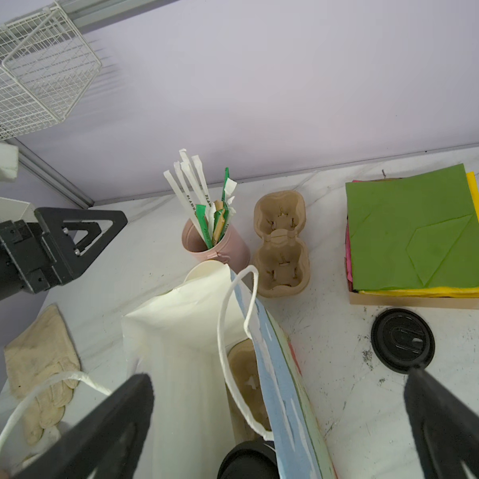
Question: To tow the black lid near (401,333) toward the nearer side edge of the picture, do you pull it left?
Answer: no

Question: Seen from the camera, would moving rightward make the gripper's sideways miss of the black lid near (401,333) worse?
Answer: no

